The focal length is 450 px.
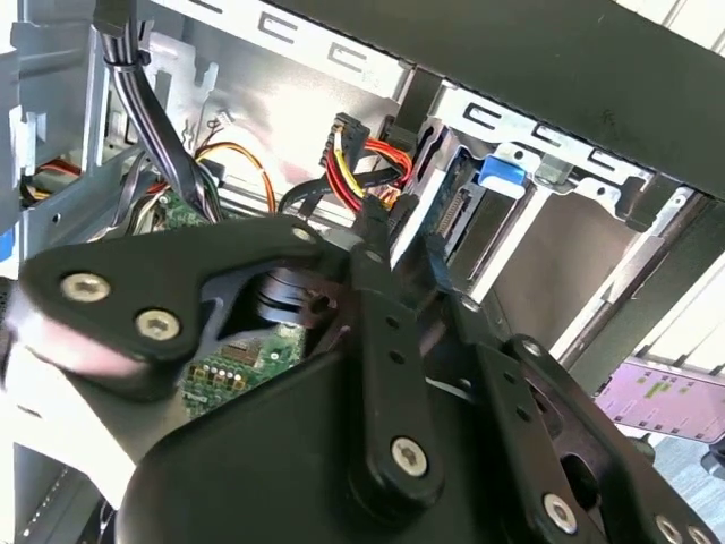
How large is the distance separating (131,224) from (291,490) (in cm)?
32.7

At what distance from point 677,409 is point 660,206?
37.7cm

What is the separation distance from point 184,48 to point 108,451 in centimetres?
23.2

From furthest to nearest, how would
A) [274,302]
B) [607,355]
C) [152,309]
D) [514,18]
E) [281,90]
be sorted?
[281,90], [607,355], [514,18], [274,302], [152,309]

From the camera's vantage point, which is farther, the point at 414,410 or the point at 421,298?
the point at 421,298

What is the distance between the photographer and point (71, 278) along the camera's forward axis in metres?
0.07

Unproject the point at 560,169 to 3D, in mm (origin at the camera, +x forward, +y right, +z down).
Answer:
(173, 77, -39)

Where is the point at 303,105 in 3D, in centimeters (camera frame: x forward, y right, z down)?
(30.6, -3.9, -11.2)

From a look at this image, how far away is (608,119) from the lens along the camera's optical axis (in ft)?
0.46

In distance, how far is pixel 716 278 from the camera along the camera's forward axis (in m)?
0.37

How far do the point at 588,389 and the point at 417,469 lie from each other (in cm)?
16.5

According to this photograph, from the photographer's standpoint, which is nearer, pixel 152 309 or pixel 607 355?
pixel 152 309

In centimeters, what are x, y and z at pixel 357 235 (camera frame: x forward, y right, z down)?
(13.0, -0.1, -1.0)

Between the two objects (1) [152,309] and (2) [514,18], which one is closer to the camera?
(1) [152,309]

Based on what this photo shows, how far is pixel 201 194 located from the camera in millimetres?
248

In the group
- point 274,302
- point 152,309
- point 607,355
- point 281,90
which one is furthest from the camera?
point 281,90

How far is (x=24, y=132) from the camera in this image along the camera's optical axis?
0.15 m

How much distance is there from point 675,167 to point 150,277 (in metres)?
0.16

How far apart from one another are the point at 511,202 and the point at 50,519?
39.1 centimetres

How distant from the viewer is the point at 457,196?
0.591ft

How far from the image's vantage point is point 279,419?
2.67 inches

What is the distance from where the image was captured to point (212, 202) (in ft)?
0.84

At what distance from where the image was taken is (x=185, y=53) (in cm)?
23.7
